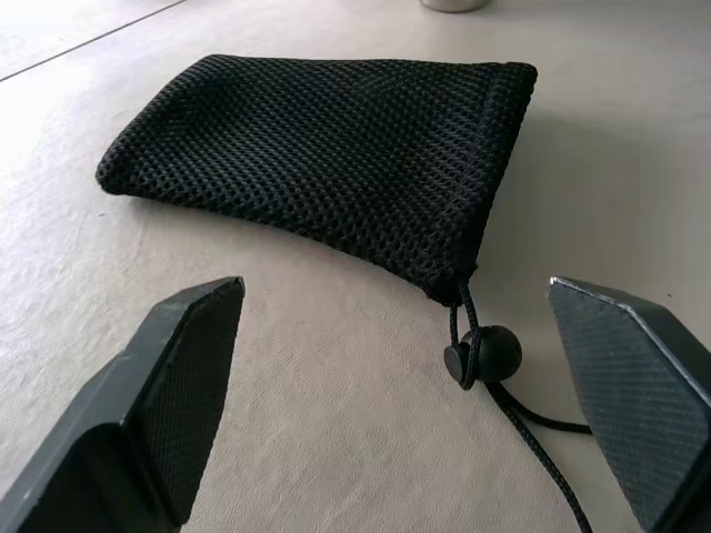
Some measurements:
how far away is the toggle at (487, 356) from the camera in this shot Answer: 11.6 cm
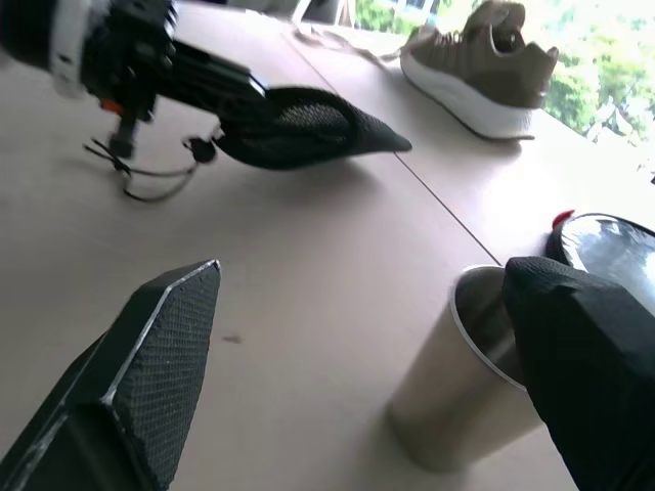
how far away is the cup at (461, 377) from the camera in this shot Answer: 14.8 cm
